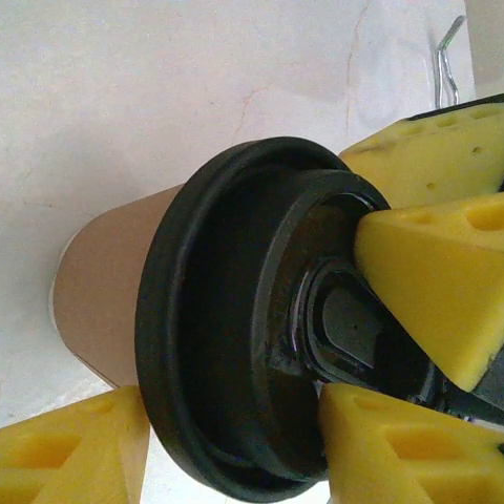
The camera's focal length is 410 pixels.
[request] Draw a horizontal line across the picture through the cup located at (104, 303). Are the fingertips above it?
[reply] no
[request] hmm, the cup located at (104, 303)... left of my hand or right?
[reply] left
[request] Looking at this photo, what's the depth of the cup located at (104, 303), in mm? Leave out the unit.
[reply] 112
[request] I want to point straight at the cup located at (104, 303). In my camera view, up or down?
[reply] up
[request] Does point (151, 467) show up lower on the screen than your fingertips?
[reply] yes
